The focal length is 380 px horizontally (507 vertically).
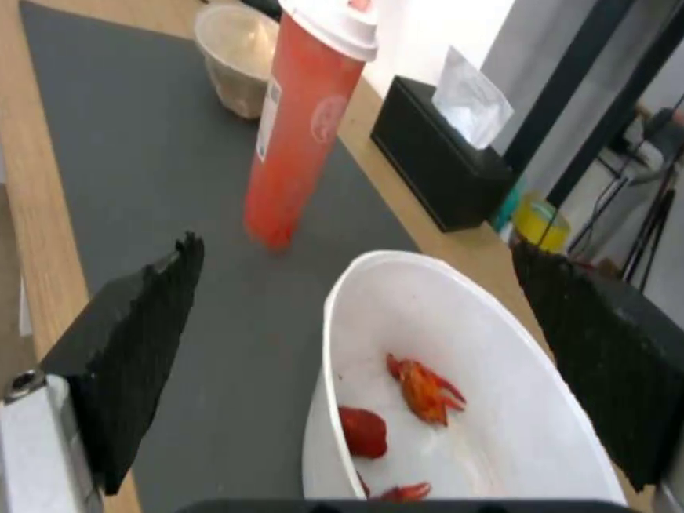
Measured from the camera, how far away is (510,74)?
76.9 centimetres

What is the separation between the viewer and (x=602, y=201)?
1.547 m

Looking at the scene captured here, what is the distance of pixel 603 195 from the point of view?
1546 millimetres

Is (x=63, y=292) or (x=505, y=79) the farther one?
(x=505, y=79)

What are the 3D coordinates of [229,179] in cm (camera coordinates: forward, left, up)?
(43.8, 13.1, 6.7)

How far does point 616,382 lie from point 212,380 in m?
0.263

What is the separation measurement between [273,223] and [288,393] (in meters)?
0.131

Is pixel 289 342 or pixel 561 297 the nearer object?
pixel 561 297

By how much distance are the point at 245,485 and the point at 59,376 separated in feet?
0.703

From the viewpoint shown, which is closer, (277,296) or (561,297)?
(561,297)

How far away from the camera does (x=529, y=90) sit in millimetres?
844

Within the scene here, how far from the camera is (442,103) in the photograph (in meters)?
0.636

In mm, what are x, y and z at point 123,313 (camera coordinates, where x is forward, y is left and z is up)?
(82, 48, -9)

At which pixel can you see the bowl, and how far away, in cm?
(456,346), 35.8 cm

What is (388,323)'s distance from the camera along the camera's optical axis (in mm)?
347

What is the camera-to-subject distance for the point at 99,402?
0.235 feet

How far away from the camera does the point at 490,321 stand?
346mm

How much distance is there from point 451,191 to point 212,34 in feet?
1.257
